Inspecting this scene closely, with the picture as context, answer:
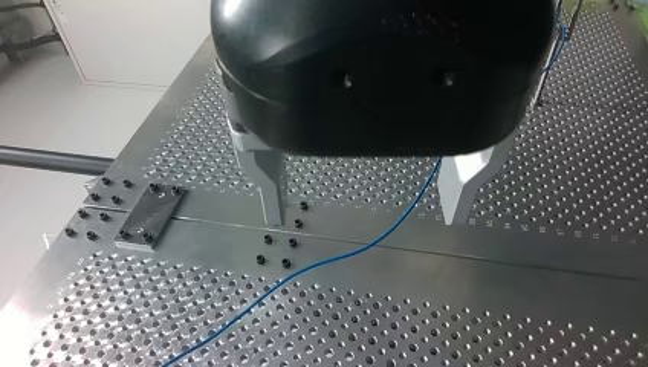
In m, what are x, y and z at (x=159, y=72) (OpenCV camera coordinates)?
(-0.694, -0.513, 1.909)

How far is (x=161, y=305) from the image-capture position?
494 mm

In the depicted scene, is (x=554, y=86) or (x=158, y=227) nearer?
(x=158, y=227)

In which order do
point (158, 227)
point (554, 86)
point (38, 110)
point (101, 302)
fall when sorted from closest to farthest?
point (101, 302), point (158, 227), point (554, 86), point (38, 110)

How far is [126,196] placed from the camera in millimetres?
608

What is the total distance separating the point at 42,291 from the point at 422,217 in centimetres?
44.0

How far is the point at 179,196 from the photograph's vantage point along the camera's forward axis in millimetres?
599

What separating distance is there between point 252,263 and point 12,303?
25.9cm

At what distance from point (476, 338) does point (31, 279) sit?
48.6 cm

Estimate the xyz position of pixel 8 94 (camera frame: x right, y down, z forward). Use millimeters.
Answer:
(-1402, -454, 2029)

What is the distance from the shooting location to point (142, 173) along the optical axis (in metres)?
0.637

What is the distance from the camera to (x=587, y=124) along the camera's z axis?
26.90 inches

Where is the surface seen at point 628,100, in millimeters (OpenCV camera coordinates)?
(465, -152, 722)

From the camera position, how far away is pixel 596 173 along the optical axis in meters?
0.612

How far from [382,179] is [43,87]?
2002 mm

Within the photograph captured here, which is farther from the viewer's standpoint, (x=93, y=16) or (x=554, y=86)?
(x=93, y=16)

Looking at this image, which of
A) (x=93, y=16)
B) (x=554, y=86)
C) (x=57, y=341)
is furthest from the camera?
(x=93, y=16)

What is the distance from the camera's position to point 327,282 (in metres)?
0.508

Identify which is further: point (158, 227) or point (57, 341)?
point (158, 227)

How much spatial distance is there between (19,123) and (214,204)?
1723 millimetres

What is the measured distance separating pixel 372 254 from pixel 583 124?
15.60 inches

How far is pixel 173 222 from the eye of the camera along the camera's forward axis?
0.574m

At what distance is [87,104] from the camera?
76.50 inches
